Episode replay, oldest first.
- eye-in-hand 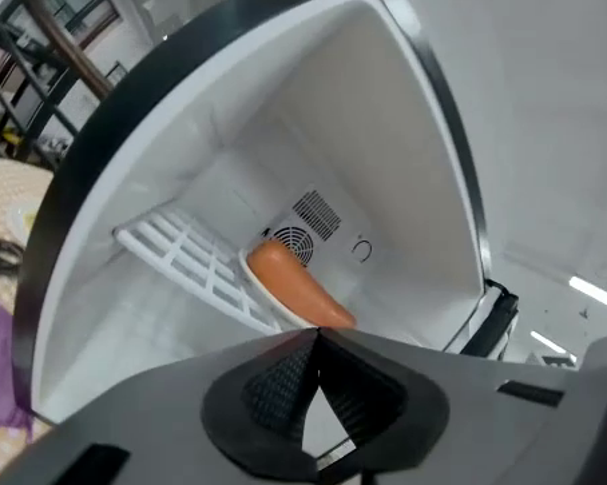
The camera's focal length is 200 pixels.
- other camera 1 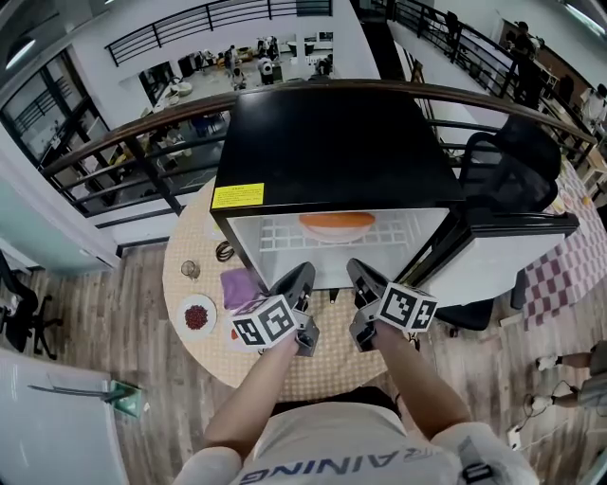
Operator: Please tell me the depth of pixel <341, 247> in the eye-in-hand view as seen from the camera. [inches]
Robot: Looks like 12.8 inches.
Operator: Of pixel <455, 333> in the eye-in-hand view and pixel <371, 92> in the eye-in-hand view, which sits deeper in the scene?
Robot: The farther one is pixel <455, 333> in the eye-in-hand view.
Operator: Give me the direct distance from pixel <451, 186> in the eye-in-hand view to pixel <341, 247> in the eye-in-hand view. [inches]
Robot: approx 8.1 inches
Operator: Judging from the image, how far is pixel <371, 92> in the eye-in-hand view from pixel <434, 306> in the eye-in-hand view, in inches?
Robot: I'd say 11.5 inches.
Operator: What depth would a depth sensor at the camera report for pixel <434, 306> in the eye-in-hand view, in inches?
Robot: Its depth is about 10.3 inches.
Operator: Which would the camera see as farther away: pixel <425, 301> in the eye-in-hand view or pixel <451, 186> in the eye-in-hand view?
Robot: Pixel <425, 301> in the eye-in-hand view is the more distant one.
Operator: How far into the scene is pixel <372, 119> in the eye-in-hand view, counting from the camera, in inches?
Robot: Maybe 5.4 inches.
